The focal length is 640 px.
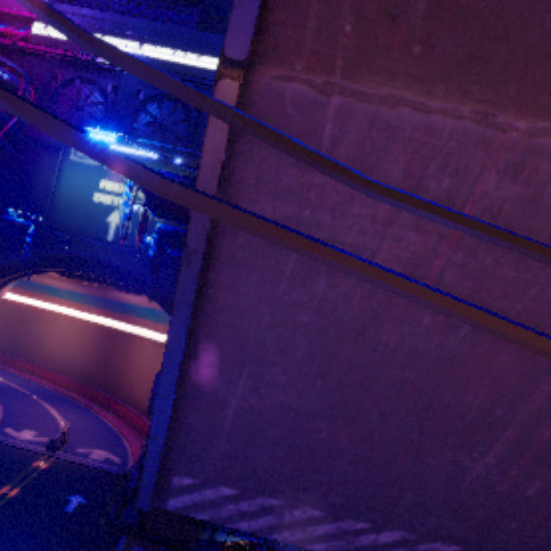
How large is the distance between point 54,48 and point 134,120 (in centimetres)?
685

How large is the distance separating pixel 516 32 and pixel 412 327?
2009mm

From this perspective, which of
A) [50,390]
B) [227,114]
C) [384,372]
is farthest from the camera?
[50,390]

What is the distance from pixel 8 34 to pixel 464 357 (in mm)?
39114

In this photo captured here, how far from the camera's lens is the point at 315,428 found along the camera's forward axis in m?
5.62

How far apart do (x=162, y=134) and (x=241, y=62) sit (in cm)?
3606

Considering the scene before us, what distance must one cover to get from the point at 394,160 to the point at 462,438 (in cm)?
262

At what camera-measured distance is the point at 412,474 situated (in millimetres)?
5878

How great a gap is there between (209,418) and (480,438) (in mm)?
2178

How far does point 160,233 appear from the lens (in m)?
23.5

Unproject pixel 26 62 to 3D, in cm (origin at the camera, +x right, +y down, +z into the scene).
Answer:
(-1608, -1375, 3833)

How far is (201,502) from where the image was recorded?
6514mm

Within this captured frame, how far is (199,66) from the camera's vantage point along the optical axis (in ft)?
122

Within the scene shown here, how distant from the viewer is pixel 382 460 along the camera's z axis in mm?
5799

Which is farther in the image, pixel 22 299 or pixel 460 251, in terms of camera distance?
pixel 22 299

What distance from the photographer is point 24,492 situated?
29213 mm

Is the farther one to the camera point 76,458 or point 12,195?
point 76,458

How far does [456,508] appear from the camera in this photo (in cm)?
612

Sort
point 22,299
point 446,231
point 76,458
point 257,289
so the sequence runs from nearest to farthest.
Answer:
point 446,231, point 257,289, point 76,458, point 22,299

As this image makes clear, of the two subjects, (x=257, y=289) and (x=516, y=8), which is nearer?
(x=516, y=8)

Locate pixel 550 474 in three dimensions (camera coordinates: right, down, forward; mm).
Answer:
(2118, 1588, 5696)

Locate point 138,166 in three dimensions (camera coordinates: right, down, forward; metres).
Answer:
(-0.25, -0.19, 1.09)

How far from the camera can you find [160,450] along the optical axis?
593 centimetres
